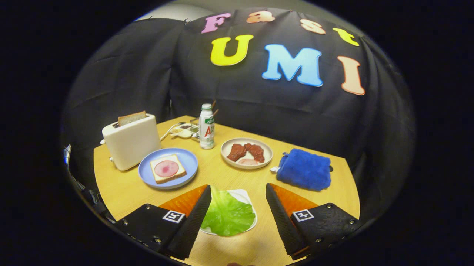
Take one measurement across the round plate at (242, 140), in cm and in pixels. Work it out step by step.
Actual size ≈ 20.8 cm
Edges: (221, 153), (272, 153)
Size in the image = 272 - 221 = 51 px
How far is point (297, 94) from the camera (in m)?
0.599
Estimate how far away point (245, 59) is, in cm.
61.9
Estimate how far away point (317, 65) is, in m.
0.478
